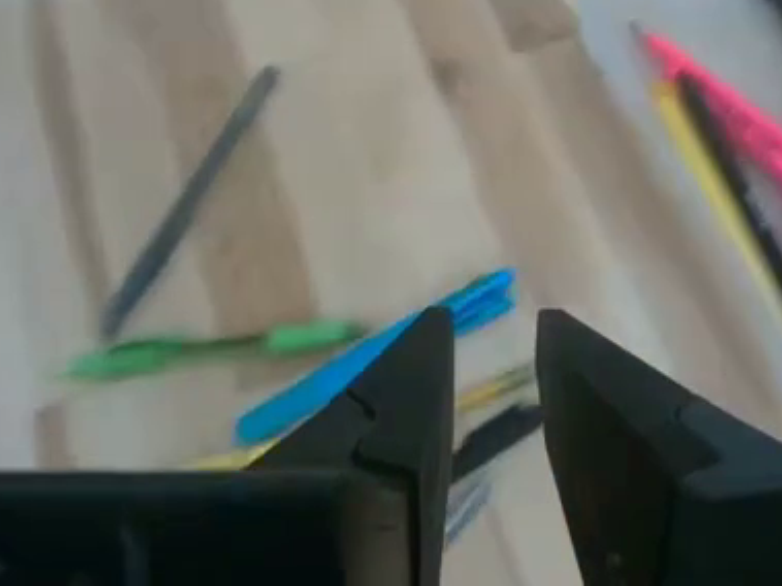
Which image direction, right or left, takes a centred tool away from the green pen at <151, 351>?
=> Right
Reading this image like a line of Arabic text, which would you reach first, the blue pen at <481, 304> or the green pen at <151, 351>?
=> The blue pen
